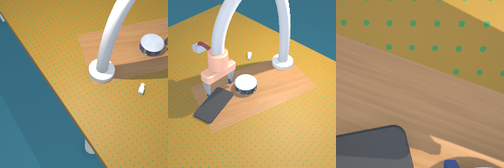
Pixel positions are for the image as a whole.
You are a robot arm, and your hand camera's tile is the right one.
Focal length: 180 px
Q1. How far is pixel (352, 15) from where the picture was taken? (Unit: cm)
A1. About 13.1 centimeters.

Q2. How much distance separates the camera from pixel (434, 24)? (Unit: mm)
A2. About 140 millimeters.

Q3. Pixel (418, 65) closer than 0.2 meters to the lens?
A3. Yes.

